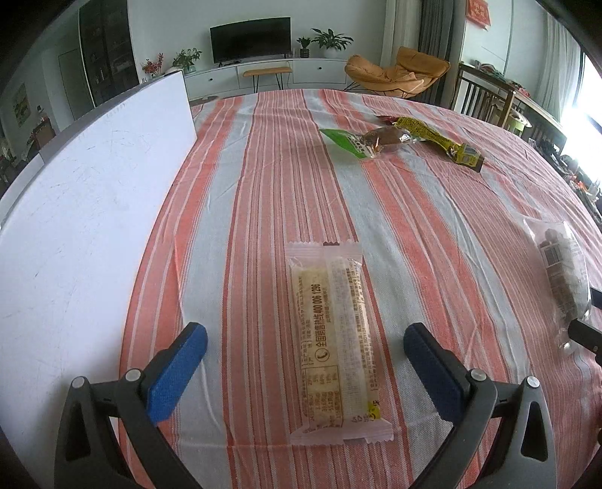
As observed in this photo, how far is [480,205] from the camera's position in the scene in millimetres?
168

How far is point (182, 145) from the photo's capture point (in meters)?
0.200

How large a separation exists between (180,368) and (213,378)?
0.084 ft

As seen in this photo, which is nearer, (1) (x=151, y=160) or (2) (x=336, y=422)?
(2) (x=336, y=422)

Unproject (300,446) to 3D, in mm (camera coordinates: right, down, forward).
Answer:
(-1, 85, 79)

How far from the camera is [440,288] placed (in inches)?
4.63

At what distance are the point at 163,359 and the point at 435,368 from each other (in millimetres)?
108

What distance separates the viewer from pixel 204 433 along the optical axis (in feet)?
0.266

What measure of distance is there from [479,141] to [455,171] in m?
0.201

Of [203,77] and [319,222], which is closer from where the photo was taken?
[319,222]

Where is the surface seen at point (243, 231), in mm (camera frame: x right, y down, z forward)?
(-40, -18, 152)

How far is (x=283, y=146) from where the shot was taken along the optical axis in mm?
211

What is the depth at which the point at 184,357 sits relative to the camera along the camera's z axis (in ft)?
0.277

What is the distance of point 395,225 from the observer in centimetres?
14.6

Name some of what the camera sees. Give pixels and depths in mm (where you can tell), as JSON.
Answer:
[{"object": "tablecloth", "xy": [263, 180], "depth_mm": 180}, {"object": "white board", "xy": [87, 210]}]

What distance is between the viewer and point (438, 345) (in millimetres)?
82

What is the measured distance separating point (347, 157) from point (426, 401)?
0.201 m

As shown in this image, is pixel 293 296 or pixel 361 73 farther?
pixel 361 73
